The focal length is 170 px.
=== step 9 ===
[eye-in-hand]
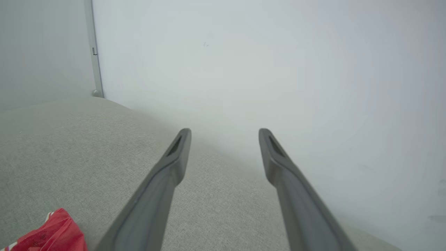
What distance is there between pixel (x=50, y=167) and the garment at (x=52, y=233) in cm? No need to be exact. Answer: 20 cm
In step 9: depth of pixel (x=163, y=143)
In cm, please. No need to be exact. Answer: 46 cm
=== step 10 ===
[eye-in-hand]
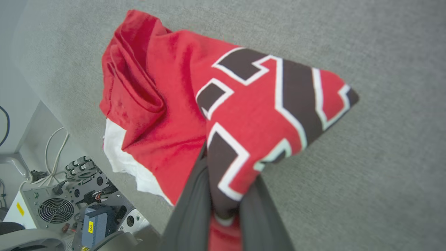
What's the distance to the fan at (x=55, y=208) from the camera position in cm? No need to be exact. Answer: 61 cm
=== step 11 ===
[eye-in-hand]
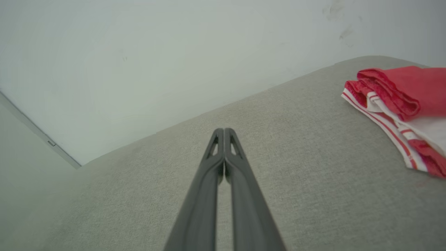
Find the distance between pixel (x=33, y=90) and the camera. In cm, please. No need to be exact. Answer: 73 cm
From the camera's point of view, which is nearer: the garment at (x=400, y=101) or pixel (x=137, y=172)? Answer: the garment at (x=400, y=101)
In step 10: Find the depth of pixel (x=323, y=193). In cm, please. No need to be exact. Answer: 14 cm
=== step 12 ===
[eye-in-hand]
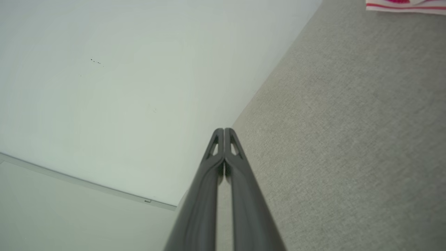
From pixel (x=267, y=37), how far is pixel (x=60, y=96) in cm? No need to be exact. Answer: 84 cm
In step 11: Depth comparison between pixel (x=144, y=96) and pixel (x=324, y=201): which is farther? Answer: pixel (x=144, y=96)
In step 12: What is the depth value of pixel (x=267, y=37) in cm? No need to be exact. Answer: 55 cm
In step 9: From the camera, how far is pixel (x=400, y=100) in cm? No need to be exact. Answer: 37 cm
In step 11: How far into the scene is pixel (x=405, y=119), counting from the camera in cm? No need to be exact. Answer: 19 cm
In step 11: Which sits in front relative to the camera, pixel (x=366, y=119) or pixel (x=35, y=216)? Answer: pixel (x=366, y=119)
